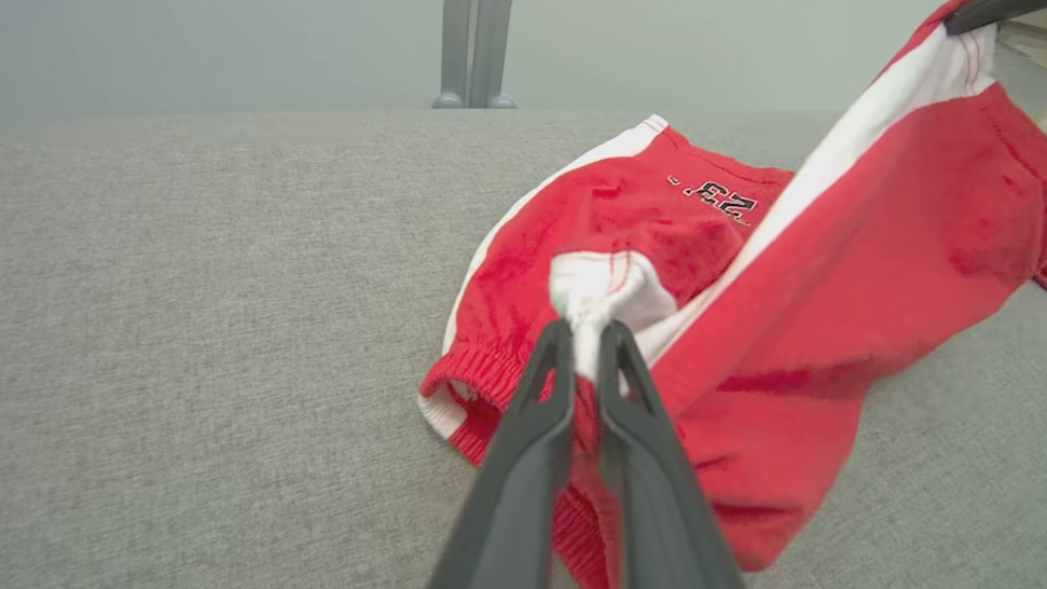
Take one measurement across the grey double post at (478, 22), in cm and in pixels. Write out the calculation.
Physical size: about 8.0 cm
Edge pixels: (442, 21), (509, 23)
Size in pixels = sqrt((509 - 442)^2 + (23 - 21)^2) = 67 px
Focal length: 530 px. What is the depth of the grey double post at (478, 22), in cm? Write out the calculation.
Distance from the camera = focal length * physical size / size in pixels = 530 * 8.0 / 67 = 63.3 cm
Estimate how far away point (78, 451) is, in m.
0.16
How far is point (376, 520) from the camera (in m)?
0.17
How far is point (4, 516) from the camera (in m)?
0.15
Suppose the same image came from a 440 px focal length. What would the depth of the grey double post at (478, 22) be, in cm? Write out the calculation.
Distance from the camera = focal length * physical size / size in pixels = 440 * 8.0 / 67 = 52.5 cm
